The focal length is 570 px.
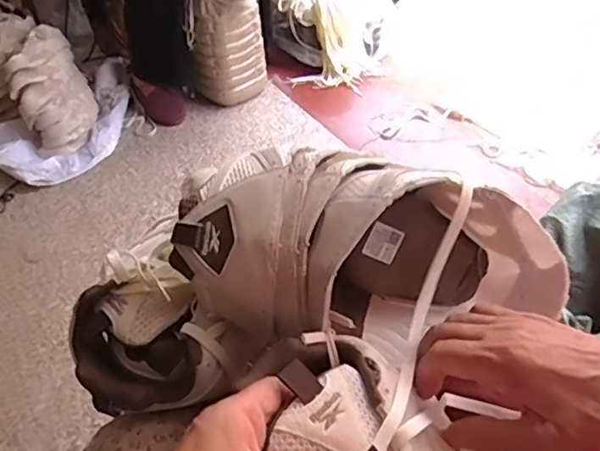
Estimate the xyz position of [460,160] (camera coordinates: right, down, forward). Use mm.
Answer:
(380, -153, 1357)

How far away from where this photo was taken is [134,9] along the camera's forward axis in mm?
1509

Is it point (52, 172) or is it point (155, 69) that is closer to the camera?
point (52, 172)

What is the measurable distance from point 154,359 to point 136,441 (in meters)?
0.061

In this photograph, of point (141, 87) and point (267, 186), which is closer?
point (267, 186)

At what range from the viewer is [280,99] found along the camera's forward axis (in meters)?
1.564

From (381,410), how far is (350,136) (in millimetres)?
1173

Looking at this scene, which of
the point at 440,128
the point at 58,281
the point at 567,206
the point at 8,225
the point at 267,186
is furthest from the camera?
the point at 440,128

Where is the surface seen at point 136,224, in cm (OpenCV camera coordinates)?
(-35.7, -0.3, 124.9)

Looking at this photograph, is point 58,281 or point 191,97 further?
point 191,97

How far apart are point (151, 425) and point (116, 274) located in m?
0.118

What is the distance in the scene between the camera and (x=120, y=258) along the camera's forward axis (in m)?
0.424

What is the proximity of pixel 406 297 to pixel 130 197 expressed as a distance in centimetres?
100.8

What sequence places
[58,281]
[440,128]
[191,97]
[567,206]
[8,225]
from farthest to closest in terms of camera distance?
[191,97]
[440,128]
[8,225]
[58,281]
[567,206]

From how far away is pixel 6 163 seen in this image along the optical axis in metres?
1.376

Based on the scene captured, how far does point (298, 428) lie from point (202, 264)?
0.127 metres

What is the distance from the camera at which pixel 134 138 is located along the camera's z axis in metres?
1.482

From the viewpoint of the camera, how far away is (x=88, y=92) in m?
1.523

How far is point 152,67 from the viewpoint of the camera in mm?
1623

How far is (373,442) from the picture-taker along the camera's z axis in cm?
32.0

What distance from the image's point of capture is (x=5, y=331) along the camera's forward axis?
3.499 feet

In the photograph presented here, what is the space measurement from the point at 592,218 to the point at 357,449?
74.3 cm

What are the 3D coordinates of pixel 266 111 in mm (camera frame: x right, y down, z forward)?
(-89, -303, 1526)
